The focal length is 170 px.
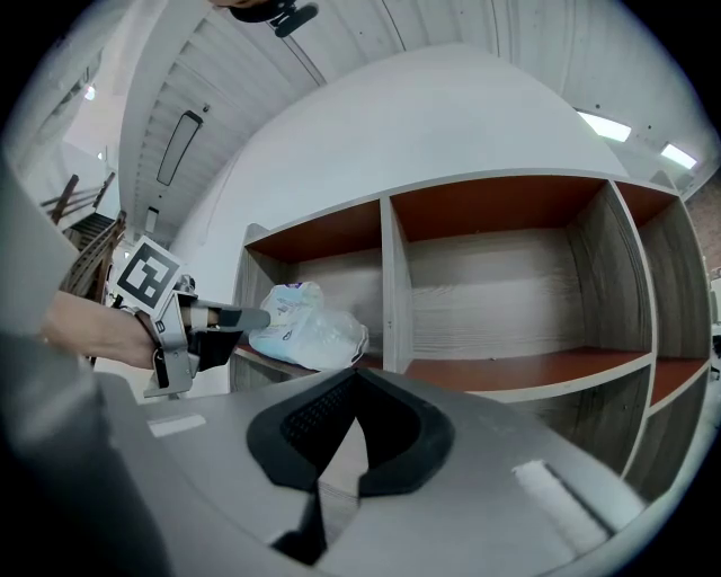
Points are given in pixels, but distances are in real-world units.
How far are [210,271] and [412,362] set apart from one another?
1012 millimetres

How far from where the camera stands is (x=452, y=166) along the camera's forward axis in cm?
28.8

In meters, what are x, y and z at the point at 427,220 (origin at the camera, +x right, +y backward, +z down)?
(0.097, -0.227, -0.096)

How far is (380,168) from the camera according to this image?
36.5 centimetres

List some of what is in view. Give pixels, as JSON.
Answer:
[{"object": "pack", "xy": [306, 330]}]

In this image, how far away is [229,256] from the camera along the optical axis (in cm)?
62.6

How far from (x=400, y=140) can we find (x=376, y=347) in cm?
50.2

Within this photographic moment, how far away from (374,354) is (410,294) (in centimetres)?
12.1

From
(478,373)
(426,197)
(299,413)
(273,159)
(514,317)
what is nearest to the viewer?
(299,413)

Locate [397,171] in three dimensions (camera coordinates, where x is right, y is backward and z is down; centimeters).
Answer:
(8.4, -34.2, -26.3)

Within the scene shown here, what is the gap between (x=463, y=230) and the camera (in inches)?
9.59

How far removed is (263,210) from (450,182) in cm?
65.2

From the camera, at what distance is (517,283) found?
209 mm

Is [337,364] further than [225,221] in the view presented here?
No

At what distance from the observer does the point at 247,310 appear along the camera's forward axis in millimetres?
194

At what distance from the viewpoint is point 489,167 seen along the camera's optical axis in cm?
25.3

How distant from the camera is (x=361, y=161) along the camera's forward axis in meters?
0.398

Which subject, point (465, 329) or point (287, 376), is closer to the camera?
point (465, 329)
